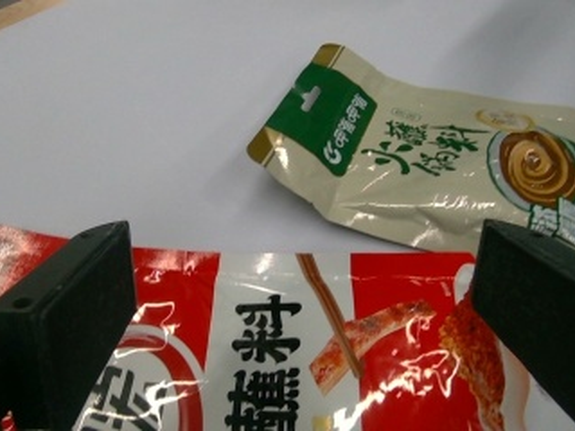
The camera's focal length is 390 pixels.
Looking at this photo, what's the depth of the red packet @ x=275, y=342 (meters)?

0.148

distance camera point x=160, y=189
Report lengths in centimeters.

20.7

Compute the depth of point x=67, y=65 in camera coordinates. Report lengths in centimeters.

27.7

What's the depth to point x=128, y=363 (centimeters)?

14.8

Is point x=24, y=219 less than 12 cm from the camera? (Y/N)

N

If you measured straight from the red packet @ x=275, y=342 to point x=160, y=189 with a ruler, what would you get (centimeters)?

10.7

